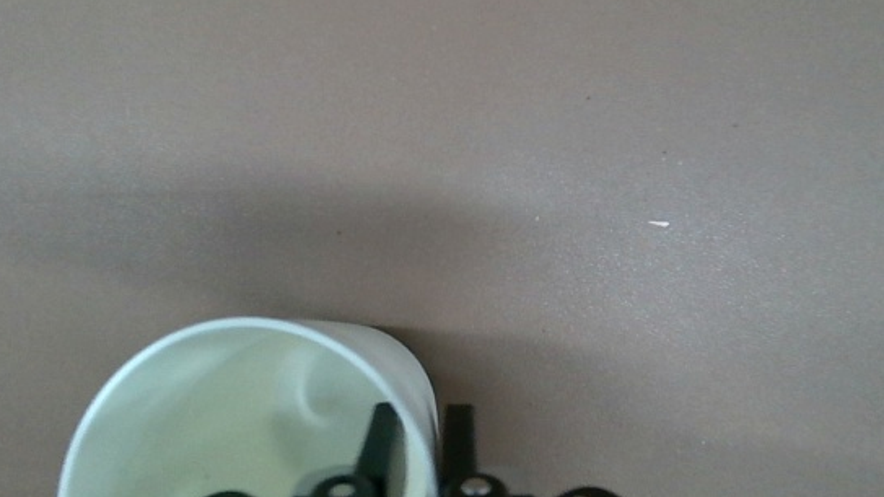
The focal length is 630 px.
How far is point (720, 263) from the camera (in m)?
0.199
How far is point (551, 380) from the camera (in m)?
0.199
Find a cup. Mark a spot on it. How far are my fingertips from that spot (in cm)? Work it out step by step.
Where the fingertips would meet: pixel (423, 435), depth ≈ 16.4 cm
Cup: pixel (256, 406), depth ≈ 19.1 cm
Forward = object depth - fingertip depth = 19.1 - 16.4 = 2.7 cm
Right of the fingertips ≈ -5.3 cm
Down from the fingertips ≈ 0.1 cm
Straight-line distance = sqrt(forward^2 + right^2 + down^2) = sqrt(2.7^2 + (-5.3)^2 + 0.1^2) = 5.9 cm
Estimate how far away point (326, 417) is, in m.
0.202
